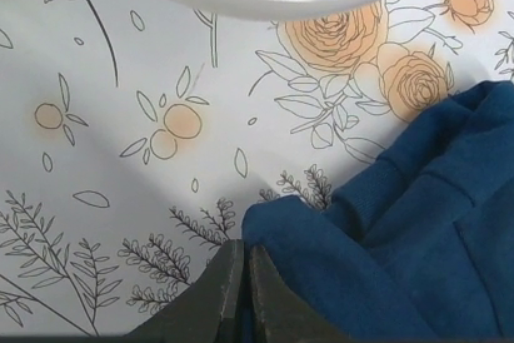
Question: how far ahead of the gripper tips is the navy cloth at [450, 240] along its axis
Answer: 21 mm

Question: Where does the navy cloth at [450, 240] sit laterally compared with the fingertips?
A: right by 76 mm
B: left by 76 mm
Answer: A: right by 76 mm

